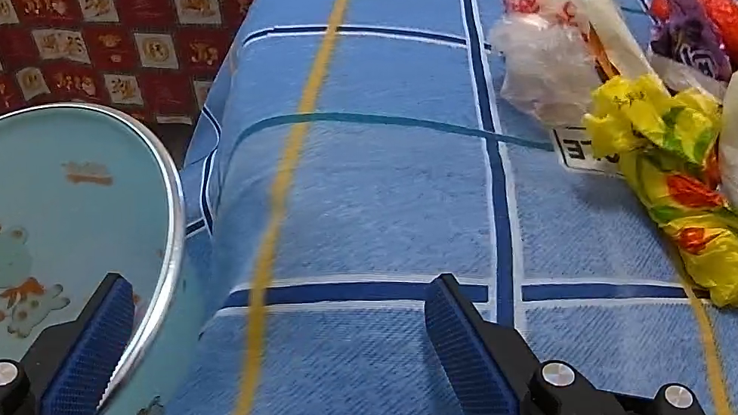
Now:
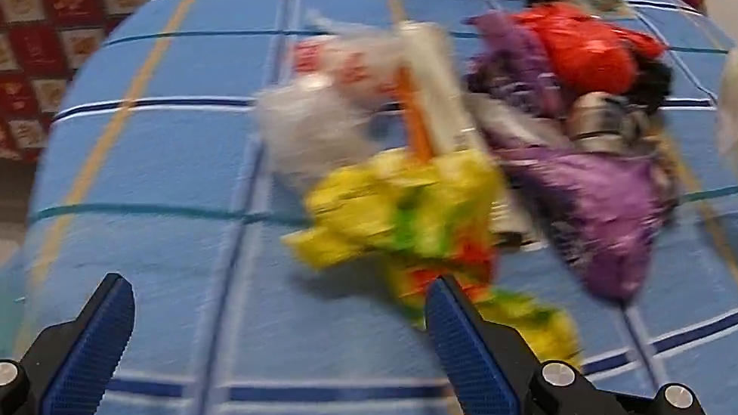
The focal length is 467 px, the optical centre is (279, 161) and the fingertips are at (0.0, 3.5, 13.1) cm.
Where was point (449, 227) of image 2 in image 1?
[700, 144]
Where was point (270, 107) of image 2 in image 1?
[509, 37]
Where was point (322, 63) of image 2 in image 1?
[539, 6]
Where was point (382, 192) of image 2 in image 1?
[655, 101]
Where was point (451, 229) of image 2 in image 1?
[702, 146]
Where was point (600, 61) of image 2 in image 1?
out of view
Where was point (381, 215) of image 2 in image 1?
[657, 120]
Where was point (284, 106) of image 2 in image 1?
[526, 36]
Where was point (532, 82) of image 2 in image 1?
[712, 50]
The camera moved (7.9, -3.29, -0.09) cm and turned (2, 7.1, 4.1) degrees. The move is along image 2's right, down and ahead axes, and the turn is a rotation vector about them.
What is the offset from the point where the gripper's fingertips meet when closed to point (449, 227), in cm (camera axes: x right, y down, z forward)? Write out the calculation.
Same point in image 1: (700, 144)
Lens distortion: too large to triangulate
Depth ≈ 14.4 cm
Right of the camera ≈ 5.6 cm
Down from the camera ≈ 2.1 cm
Offset = (right, down, depth) − fingertips = (5.6, 2.1, 14.4) − (0.0, 3.5, 13.1) = (5.6, -1.4, 1.3) cm
Would the fingertips close on that exact spot? no
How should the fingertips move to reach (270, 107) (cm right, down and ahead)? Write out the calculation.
Same point in image 1: (509, 37)
Lens distortion: too large to triangulate
Depth ≈ 20.1 cm
Right of the camera = (x − centre x) × depth / focal length = (270 − 279) × 20.1 / 467 = -0.4 cm
Down from the camera = (y − centre y) × depth / focal length = (107 − 161) × 20.1 / 467 = -2.3 cm
Offset = (right, down, depth) − fingertips = (-0.4, -2.3, 20.1) − (0.0, 3.5, 13.1) = (-0.4, -5.8, 7.0) cm
Would the fingertips close on that exact spot? no
